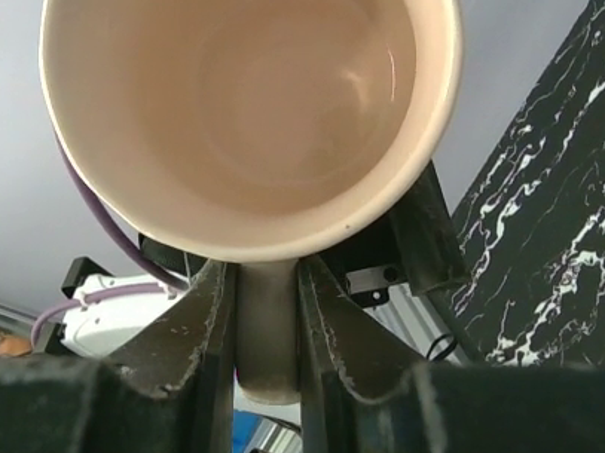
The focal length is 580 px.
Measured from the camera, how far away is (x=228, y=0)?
13.8 cm

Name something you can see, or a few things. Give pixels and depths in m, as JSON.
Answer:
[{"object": "handle", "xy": [265, 358], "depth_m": 0.129}]

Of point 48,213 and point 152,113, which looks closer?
point 152,113

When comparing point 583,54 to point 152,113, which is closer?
point 152,113

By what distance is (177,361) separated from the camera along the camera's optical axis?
78 mm

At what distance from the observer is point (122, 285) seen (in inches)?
17.90

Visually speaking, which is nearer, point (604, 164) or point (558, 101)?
point (604, 164)

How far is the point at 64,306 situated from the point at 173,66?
0.397 m

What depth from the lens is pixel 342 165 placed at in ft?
0.475

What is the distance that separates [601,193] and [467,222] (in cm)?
20.3

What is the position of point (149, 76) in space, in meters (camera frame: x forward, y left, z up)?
(0.132, 0.036, 0.035)

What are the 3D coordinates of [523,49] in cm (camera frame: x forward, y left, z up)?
(75.6, -28.9, 23.1)

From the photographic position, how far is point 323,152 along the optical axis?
146mm

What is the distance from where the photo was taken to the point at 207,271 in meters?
0.123

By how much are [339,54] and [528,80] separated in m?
0.691

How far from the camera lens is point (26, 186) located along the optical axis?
738 mm

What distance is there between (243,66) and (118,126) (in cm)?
4.0

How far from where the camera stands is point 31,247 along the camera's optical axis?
2.542 ft
